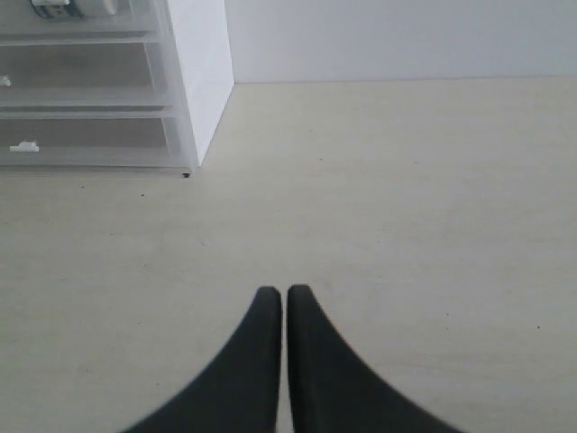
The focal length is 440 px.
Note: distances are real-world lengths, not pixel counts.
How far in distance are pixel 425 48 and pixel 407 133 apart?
6.81 inches

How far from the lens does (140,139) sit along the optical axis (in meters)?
0.473

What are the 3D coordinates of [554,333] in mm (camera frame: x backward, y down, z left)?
(-306, 92, -182)

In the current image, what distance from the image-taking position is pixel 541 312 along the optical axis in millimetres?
320

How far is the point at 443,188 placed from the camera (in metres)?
0.444

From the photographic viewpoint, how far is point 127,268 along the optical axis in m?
0.374

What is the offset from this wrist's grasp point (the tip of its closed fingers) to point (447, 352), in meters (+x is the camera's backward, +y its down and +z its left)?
(-0.177, 0.070, -0.107)

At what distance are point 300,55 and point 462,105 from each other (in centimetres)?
23.6

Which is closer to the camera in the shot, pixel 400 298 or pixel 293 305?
pixel 293 305

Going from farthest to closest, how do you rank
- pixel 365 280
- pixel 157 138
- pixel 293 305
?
pixel 157 138 → pixel 365 280 → pixel 293 305

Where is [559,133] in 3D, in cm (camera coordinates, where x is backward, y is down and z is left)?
(-52.2, -7.6, -31.6)

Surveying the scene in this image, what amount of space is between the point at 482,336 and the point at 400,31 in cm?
45.6

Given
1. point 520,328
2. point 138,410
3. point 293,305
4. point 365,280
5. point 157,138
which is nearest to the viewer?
point 293,305

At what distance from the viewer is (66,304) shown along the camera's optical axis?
13.63 inches

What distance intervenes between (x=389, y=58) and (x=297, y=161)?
0.844ft

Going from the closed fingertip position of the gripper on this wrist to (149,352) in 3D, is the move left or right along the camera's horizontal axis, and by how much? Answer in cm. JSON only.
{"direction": "left", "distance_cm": 9.4}

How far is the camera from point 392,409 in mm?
65

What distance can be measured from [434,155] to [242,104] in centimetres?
27.7

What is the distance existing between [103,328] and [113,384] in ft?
0.161

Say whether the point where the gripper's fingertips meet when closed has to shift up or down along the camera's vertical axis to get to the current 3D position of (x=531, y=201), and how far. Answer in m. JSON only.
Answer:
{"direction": "up", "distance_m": 0.029}

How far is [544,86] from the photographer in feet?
2.059

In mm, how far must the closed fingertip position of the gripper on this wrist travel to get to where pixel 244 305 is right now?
224

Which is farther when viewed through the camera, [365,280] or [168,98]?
[168,98]

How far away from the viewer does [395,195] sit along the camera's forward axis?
1.443ft

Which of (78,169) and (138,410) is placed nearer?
(138,410)

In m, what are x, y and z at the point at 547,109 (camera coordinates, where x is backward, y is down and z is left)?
(-0.572, -0.113, -0.332)

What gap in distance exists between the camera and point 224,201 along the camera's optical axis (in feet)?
1.455
